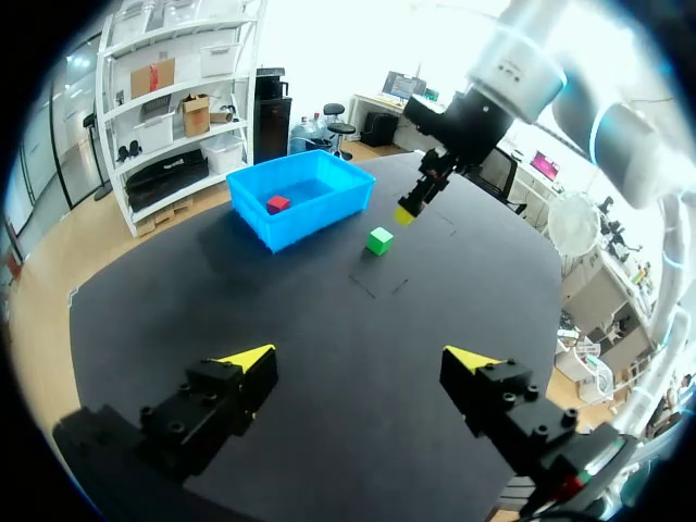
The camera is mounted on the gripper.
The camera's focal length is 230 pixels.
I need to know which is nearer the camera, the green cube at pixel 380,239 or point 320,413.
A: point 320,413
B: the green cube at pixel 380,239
A
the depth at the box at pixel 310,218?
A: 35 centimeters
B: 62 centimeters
A
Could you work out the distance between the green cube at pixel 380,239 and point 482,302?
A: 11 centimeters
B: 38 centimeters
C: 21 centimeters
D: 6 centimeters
C
